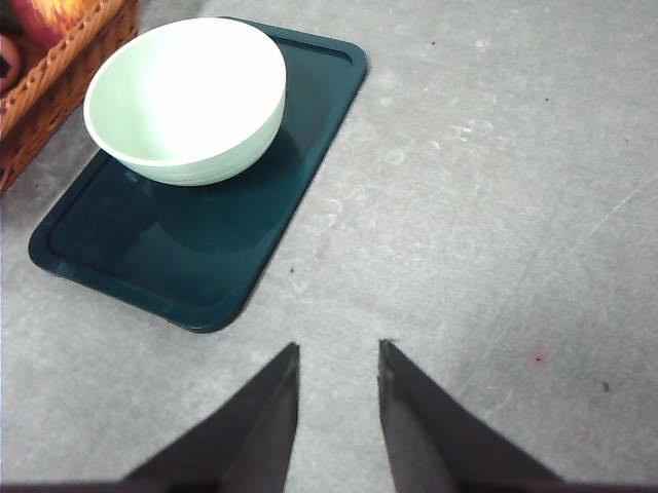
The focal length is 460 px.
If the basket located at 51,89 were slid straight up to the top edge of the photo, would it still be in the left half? Yes.
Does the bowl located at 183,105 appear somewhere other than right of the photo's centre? Yes.
